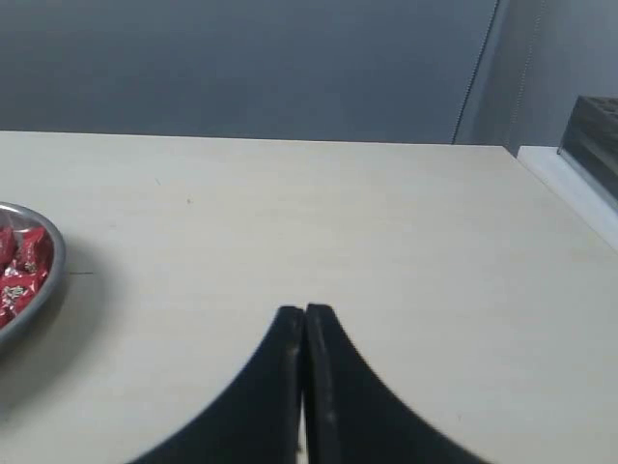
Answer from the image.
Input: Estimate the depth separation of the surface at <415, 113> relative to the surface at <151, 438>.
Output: ~63.9 cm
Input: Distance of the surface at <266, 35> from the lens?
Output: ~81.5 cm
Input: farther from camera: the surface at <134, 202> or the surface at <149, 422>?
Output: The surface at <134, 202>
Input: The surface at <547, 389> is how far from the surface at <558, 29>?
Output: ~66.7 cm
